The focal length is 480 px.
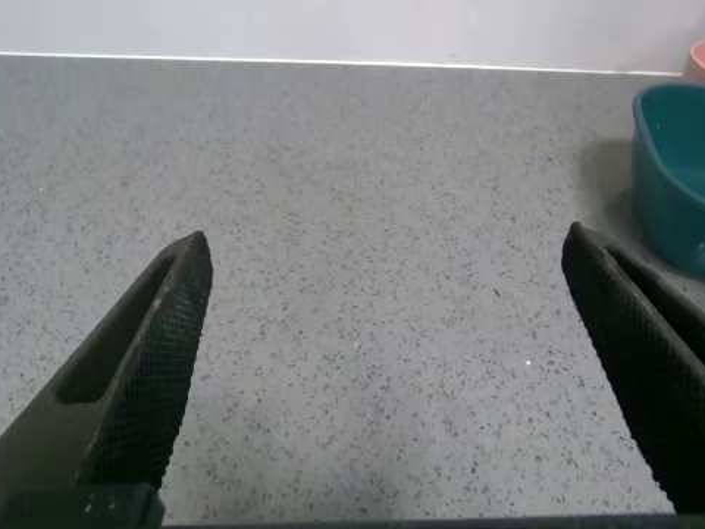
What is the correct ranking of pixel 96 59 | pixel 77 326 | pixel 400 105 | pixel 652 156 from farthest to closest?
pixel 96 59
pixel 400 105
pixel 652 156
pixel 77 326

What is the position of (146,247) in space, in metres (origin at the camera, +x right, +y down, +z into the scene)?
(-0.161, -0.013, 0.369)

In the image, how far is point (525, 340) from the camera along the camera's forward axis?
1.067ft

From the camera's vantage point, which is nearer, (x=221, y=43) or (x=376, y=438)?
(x=376, y=438)

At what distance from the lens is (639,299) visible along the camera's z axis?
0.306ft

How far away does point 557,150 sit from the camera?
1.633ft

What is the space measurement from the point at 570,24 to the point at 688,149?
0.243m

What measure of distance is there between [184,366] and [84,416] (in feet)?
0.099

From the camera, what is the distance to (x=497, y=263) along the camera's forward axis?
37.5 cm

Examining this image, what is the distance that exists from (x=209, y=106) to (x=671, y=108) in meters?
0.468

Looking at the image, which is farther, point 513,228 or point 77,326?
point 513,228

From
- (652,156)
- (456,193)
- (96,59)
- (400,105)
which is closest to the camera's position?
(652,156)

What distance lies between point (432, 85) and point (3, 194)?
0.470m

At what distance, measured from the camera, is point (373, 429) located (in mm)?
276

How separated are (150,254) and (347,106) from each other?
0.951 feet

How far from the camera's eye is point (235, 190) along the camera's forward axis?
0.426 metres

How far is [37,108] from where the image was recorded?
51.0 centimetres

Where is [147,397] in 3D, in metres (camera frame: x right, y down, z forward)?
(-0.036, 0.023, 0.083)

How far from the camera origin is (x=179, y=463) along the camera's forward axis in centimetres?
25.6

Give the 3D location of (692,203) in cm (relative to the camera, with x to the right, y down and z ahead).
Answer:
(23.8, -4.3, 32.8)

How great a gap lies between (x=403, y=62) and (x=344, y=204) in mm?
308

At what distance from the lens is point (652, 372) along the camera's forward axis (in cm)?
8.8

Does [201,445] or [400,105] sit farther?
[400,105]
